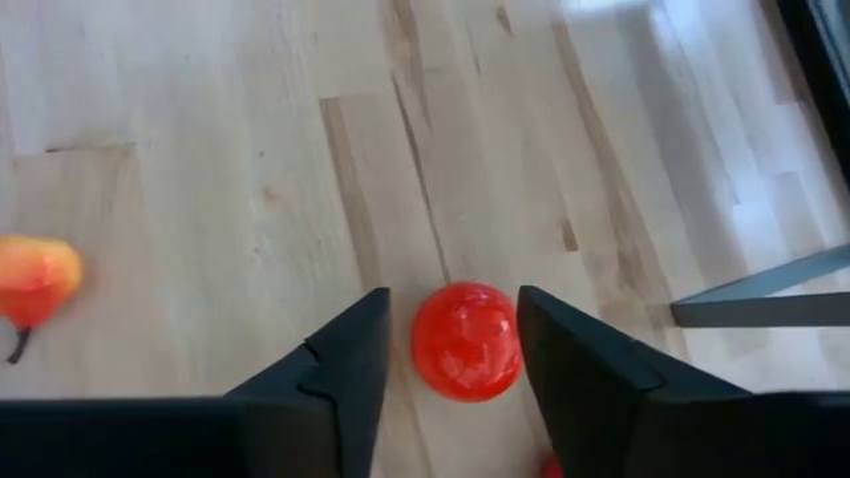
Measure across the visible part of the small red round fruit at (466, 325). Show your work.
Physical size ~ 5.1 cm
Opposite edges: (466, 282), (466, 400)
Size in the image = 400 - 282 = 118 px
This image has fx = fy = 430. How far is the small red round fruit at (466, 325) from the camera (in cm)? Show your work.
Distance = focal length * physical size / size in the image = 430 * 5.1 / 118 = 18.6 cm
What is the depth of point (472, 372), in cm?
18.0
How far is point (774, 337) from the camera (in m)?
0.29
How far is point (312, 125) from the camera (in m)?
0.22
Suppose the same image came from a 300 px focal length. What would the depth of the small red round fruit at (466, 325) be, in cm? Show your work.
Distance = focal length * physical size / size in the image = 300 * 5.1 / 118 = 13.0 cm
